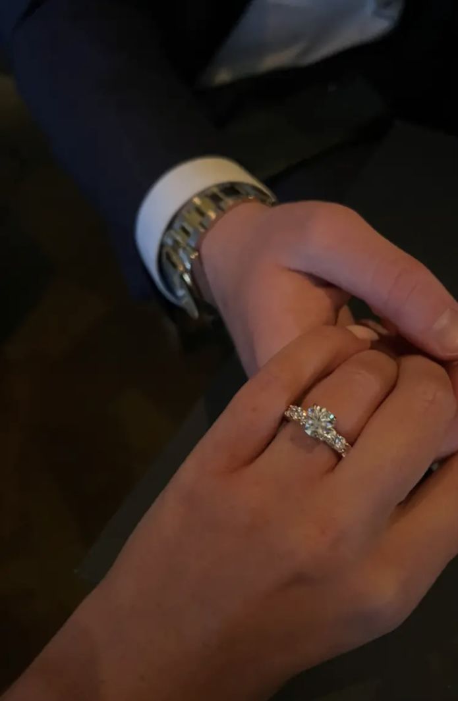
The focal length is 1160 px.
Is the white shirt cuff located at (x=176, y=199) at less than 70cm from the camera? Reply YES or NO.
YES
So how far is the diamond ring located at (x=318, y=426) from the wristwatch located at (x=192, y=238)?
That's roughly 13.4cm.
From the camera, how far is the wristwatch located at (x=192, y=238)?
That's 46.0cm.
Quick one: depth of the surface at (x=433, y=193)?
I'd estimate 47.5cm.
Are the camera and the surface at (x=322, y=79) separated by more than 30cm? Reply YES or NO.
YES
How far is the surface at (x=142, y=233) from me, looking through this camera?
It's 47.6cm away.
